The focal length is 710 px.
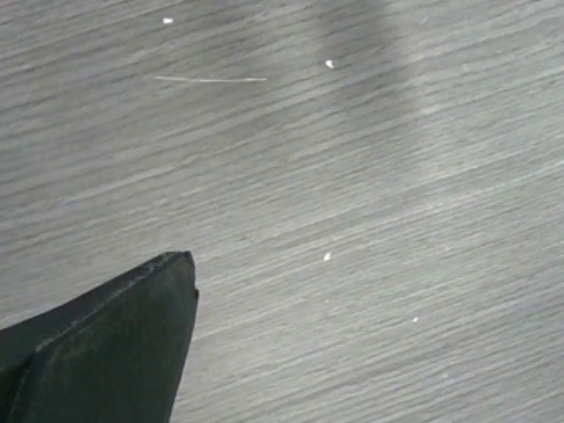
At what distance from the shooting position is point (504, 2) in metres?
0.243

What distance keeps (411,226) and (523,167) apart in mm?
50

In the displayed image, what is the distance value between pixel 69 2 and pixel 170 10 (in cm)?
3.2

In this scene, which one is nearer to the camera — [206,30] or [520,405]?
[206,30]

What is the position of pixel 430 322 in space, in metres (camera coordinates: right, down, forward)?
(0.061, 0.045, 0.284)

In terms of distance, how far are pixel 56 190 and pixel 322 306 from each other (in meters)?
0.105

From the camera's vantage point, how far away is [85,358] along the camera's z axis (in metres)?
0.107

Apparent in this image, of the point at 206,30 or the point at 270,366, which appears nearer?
the point at 206,30

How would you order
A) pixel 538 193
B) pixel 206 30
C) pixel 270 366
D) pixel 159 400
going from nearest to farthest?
pixel 159 400
pixel 206 30
pixel 538 193
pixel 270 366

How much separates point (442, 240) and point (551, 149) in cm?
5.6

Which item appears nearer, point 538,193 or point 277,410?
point 538,193

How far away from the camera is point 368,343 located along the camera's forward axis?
0.286 metres

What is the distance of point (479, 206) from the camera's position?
0.880 feet

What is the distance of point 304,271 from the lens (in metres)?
0.275

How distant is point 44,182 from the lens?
262mm

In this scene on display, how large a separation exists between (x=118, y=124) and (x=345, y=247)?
0.093 m

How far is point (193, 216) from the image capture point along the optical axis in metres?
0.267

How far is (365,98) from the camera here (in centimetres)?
25.4

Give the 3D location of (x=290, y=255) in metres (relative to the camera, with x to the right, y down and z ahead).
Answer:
(0.004, 0.017, 0.273)

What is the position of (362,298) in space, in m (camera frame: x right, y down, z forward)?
(0.033, 0.034, 0.279)

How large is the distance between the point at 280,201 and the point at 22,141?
8.9cm

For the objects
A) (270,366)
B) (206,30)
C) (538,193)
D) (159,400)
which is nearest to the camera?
(159,400)

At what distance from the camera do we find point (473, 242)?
0.273 meters
